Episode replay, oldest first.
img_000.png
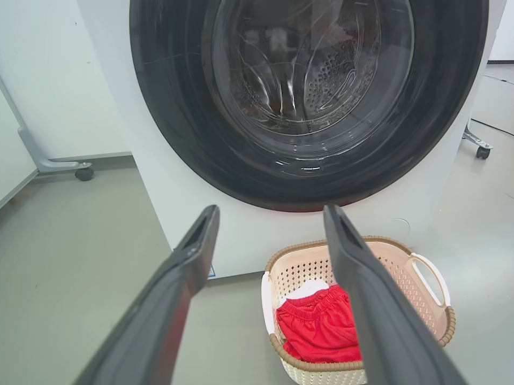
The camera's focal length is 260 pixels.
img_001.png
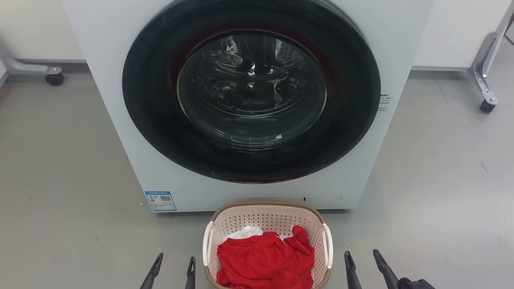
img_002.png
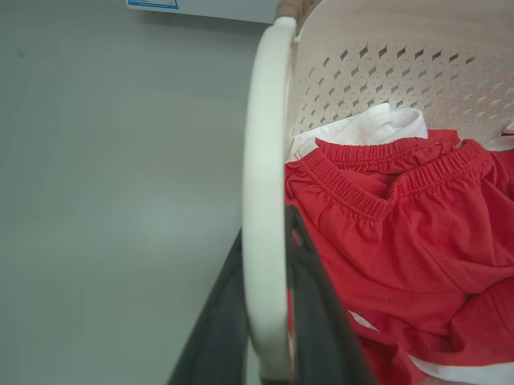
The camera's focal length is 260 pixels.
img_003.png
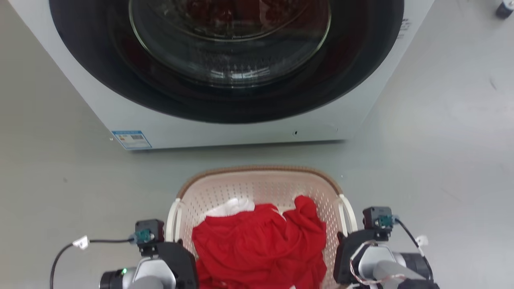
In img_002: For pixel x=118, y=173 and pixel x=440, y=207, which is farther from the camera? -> pixel x=118, y=173
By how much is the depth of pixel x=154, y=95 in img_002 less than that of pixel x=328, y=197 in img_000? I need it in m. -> 0.217 meters
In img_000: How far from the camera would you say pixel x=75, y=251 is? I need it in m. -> about 0.800 meters
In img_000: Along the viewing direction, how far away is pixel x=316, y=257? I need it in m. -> about 0.531 meters
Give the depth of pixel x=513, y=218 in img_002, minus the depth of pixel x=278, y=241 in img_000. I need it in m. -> -0.406 meters
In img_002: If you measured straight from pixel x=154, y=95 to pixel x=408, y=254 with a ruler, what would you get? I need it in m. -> about 0.260 meters
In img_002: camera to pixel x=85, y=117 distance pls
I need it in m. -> about 0.251 meters
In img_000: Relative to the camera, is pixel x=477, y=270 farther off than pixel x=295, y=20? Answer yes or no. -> yes
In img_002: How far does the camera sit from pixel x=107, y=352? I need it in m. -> about 0.201 meters
